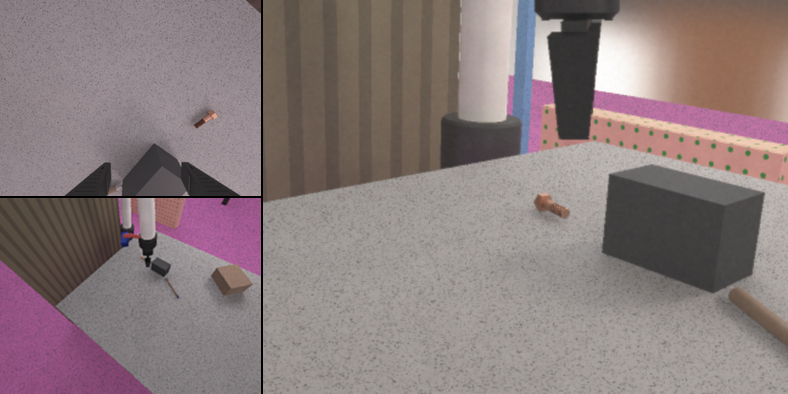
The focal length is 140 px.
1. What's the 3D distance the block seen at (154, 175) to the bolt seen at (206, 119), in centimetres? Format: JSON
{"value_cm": 10.6}
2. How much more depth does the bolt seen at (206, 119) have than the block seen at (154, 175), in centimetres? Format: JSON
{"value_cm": 3.2}
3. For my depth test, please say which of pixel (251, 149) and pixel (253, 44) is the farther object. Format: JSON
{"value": "pixel (251, 149)"}
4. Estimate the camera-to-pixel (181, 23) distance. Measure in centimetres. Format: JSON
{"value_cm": 18.6}
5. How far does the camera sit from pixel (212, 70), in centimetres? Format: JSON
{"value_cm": 19.8}
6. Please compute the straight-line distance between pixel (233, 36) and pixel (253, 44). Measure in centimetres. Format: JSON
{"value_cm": 2.9}
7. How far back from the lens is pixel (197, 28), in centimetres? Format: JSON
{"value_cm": 18.7}
